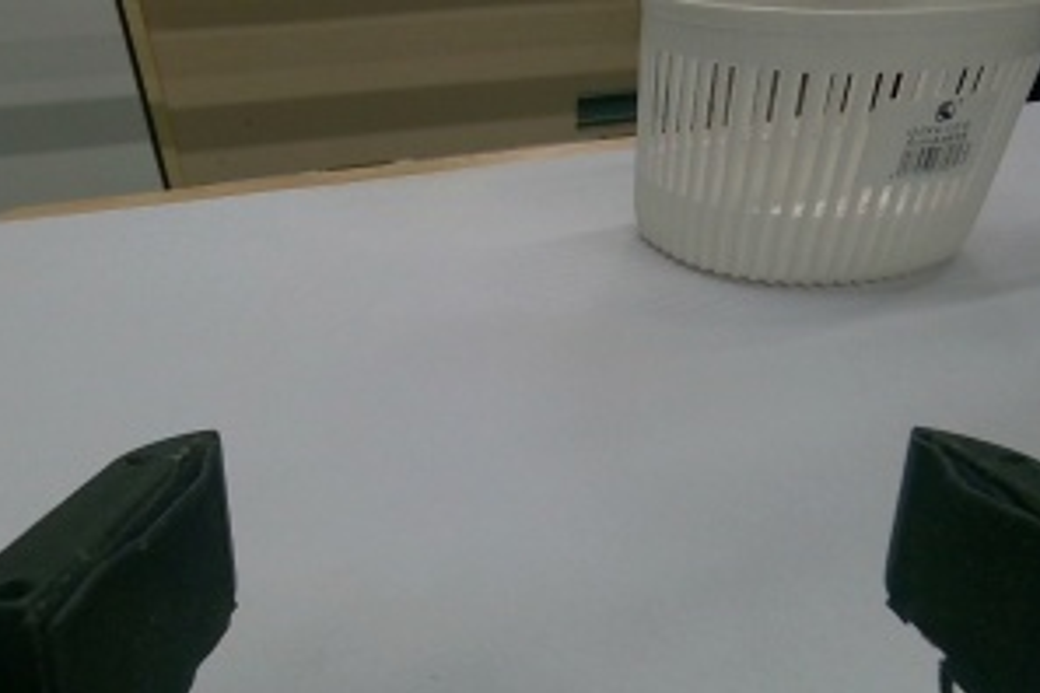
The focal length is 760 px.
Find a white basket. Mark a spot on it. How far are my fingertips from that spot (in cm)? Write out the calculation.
Where the fingertips would meet: pixel (542, 470), depth: about 11.4 cm
White basket: pixel (831, 148), depth: about 27.1 cm
Forward = object depth - fingertip depth = 27.1 - 11.4 = 15.7 cm
Right of the fingertips: about 11.7 cm
Down from the fingertips: about -10.5 cm
Distance = sqrt(forward^2 + right^2 + down^2) = sqrt(15.7^2 + 11.7^2 + (-10.5)^2) = 22.2 cm
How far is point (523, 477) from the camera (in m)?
0.214
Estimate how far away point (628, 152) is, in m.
0.467
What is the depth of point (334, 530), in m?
0.198
